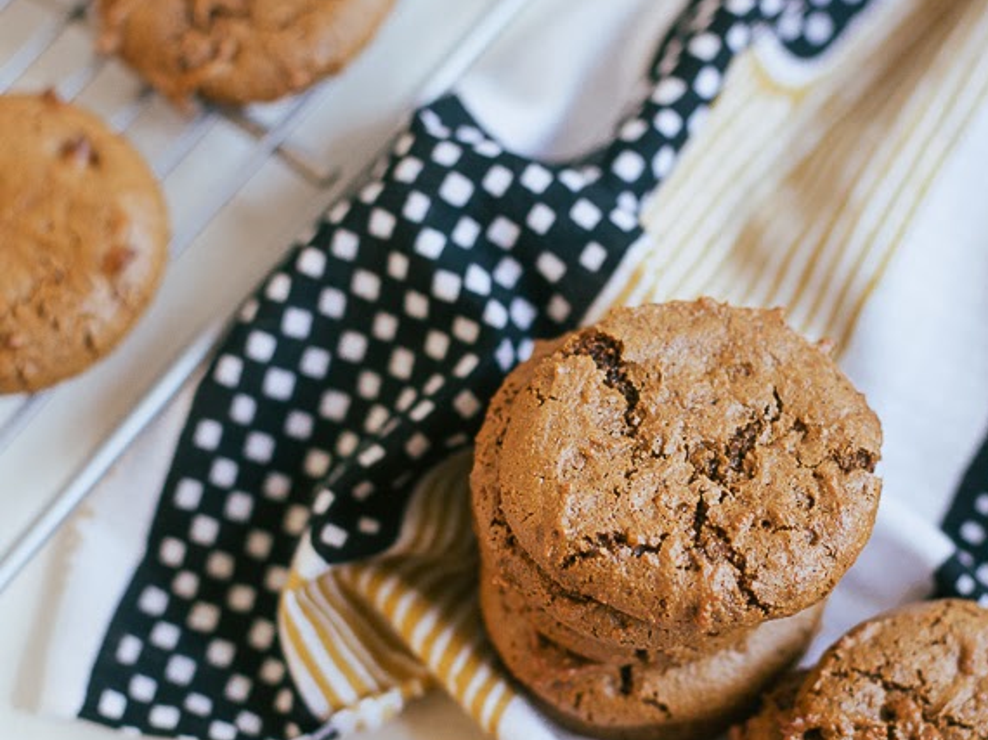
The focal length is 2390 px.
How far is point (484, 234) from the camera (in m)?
0.492
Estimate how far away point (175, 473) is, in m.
0.497
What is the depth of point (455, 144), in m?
0.492
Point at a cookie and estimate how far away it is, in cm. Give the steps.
Pixel: (690, 467)
Endpoints: (503, 446), (877, 487)
Apparent span = √((877 − 503)² + (487 − 446)²) = 376 px
Real span ≈ 6.8 cm
Depth = focal length × real span / apparent span = 2390 × 6.8 / 376 = 43.2 cm
